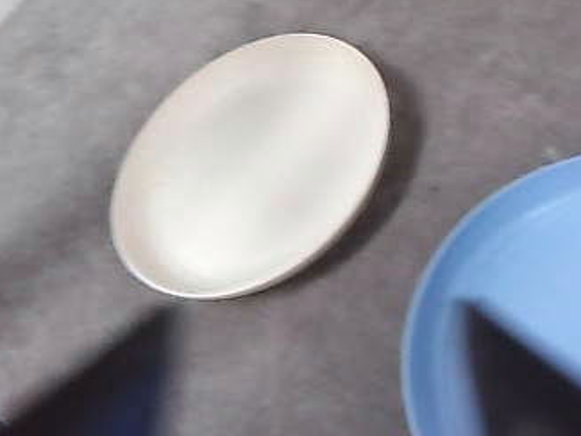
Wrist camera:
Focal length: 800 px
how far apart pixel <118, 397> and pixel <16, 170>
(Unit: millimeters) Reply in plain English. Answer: The distance from pixel <118, 397> to pixel <16, 170> is 603 mm.
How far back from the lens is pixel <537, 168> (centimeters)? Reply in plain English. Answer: The depth of pixel <537, 168> is 43 cm.
